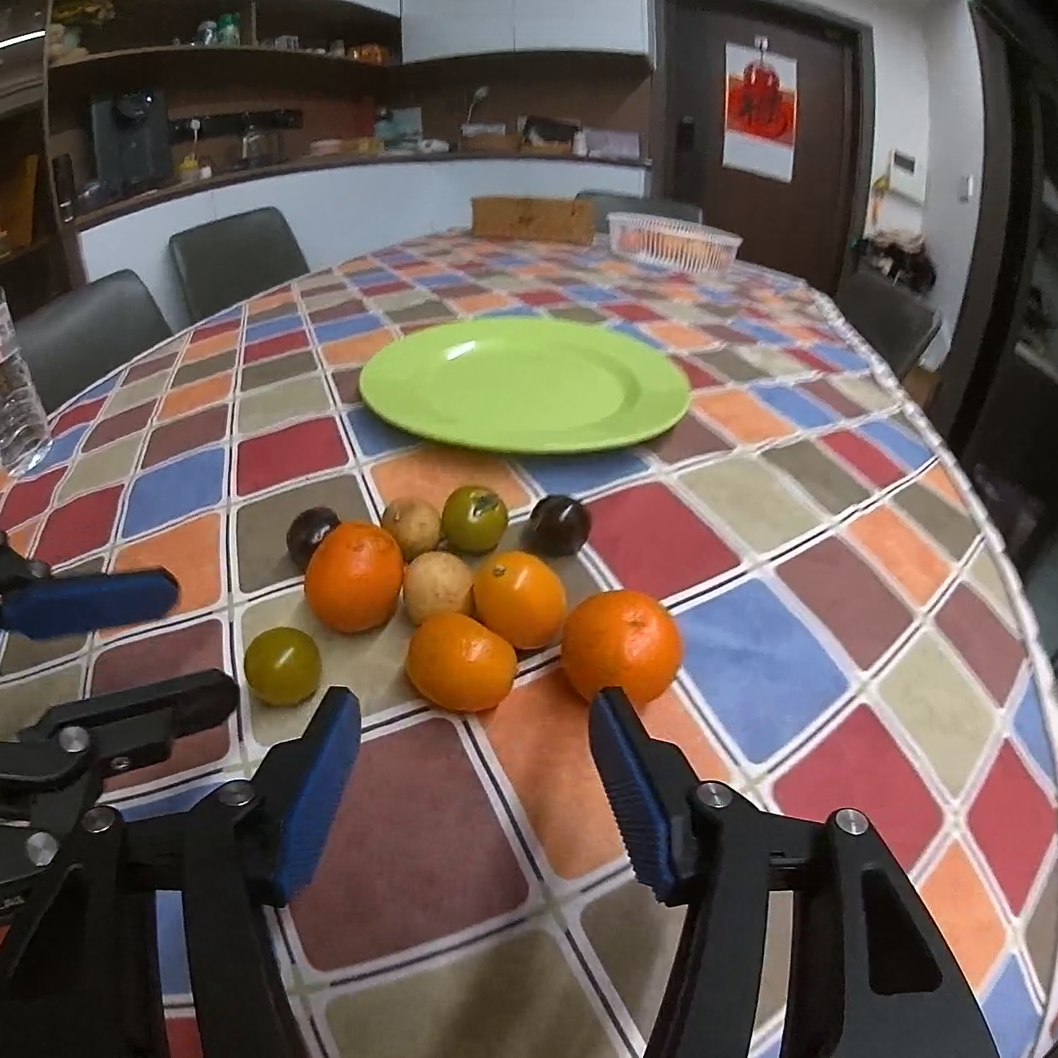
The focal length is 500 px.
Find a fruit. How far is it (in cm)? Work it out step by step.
Position in the image: (460, 666)
Edges: (413, 635), (505, 695)
Size in pixels = √((505 - 413)² + (695 - 635)²) = 110 px
Actual size ≈ 3.4 cm
Depth = focal length × actual size / size in pixels = 500 × 3.4 / 110 = 15.5 cm
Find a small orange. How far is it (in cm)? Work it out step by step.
Position in the image: (356, 567)
Edges: (342, 631), (365, 523)
Size in pixels = √((365 - 342)² + (631 - 523)²) = 110 px
Actual size ≈ 3.9 cm
Depth = focal length × actual size / size in pixels = 500 × 3.9 / 110 = 17.7 cm
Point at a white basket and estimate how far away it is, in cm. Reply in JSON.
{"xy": [650, 240], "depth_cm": 71.6}
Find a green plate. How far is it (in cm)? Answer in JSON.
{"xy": [474, 383], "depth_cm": 32.8}
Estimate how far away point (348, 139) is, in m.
1.621
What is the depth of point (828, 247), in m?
1.534
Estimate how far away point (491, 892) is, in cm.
11.8
